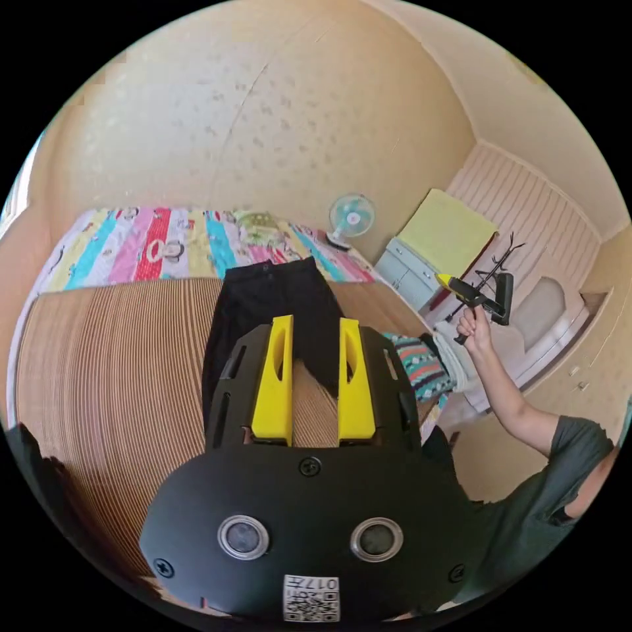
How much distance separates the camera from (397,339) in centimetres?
83.8

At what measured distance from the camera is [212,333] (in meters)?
0.52

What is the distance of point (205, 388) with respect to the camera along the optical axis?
0.41 metres

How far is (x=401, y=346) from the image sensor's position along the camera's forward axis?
796 mm
